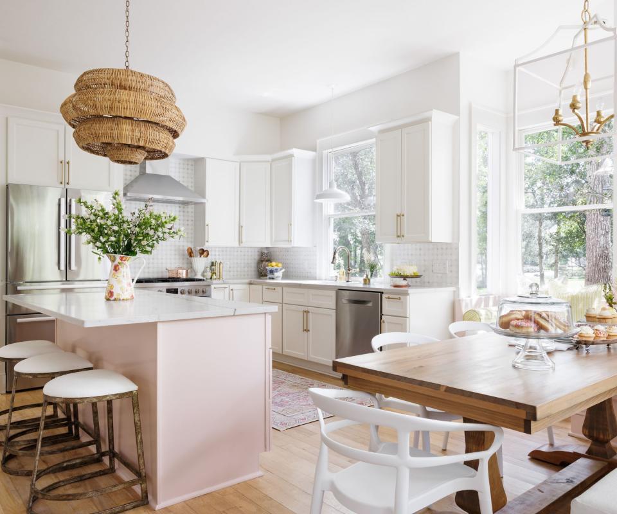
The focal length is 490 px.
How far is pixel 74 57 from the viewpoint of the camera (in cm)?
459

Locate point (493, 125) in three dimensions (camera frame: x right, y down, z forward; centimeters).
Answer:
(181, -128, 480)

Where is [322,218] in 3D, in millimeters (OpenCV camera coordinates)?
(175, -462, 5930)

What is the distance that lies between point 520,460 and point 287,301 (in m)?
2.93

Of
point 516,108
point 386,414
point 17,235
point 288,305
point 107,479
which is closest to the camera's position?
point 386,414

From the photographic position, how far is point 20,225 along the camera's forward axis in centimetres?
426

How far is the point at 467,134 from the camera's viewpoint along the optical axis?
15.1 ft

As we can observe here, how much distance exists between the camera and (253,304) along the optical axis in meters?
2.72

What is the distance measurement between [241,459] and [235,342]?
24.3 inches

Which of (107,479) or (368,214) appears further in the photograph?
(368,214)

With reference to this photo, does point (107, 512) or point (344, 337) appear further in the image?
point (344, 337)

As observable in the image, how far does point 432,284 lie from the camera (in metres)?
4.68

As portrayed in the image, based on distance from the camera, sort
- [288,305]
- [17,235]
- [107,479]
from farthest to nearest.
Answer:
1. [288,305]
2. [17,235]
3. [107,479]

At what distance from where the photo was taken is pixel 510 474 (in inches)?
105

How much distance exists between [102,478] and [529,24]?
4353 millimetres

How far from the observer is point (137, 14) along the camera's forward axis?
3.75 metres

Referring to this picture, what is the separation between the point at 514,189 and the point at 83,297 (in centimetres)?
394

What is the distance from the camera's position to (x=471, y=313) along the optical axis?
418cm

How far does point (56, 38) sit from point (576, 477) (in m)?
4.83

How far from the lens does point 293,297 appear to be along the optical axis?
5.21 meters

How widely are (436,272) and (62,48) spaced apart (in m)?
3.97

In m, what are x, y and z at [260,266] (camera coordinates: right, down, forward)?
(-0.63, 0.13, 6.49)

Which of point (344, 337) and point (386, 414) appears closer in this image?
point (386, 414)
